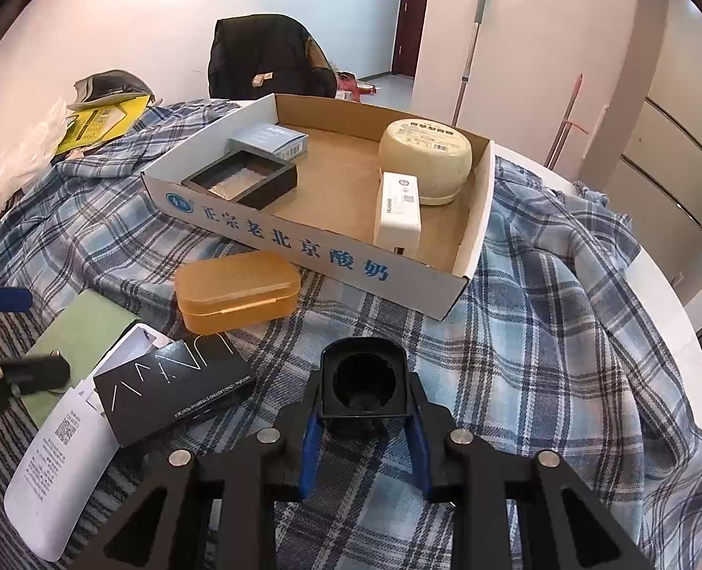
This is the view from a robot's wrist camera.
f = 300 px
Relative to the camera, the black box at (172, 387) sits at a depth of 99 mm.
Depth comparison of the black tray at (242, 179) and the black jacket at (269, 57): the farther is the black jacket.
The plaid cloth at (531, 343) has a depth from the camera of 152 mm.
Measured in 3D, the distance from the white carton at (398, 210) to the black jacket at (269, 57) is 1406 mm.
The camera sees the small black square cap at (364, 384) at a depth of 115 mm.
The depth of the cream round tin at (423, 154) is 188 mm.
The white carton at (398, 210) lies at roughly 147 mm from the camera.
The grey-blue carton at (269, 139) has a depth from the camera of 243 mm.
